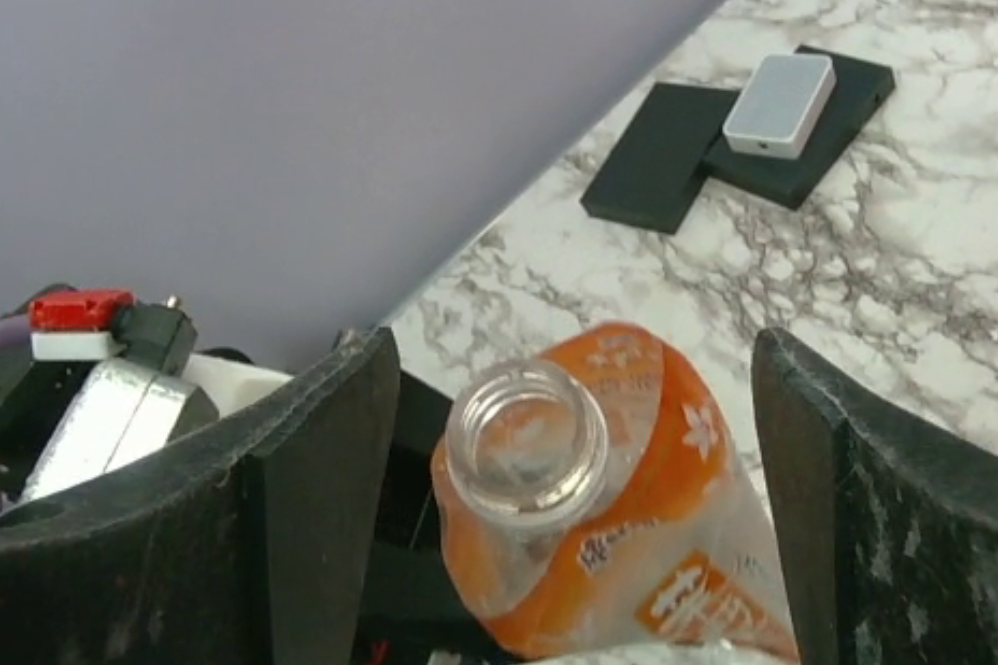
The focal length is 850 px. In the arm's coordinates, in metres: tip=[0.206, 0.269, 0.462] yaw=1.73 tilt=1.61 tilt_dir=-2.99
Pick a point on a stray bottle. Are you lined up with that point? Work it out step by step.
Stray bottle: pixel (601, 502)
Going straight down, the gripper lands at: (641, 440)
Gap right in the picture: about -0.008 m
Gap up in the picture: about -0.013 m
Picture right, in the arm's axes = (cos(yaw), sin(yaw)) = (cos(1.73), sin(1.73)) = (-0.159, 0.987)
Picture up, in the arm's axes = (-sin(yaw), cos(yaw)) = (-0.987, -0.159)
Move = gap right * picture right + gap up * picture up = -0.008 * (-0.159, 0.987) + (-0.013) * (-0.987, -0.159) = (0.014, -0.006) m
Goal = tip + move = (0.206, 0.269) + (0.014, -0.006) = (0.220, 0.263) m
Length of the move = sqrt(0.014^2 + (-0.006)^2) = 0.015 m
Lined up (within 0.02 m)? 0.015 < 0.02, so yes
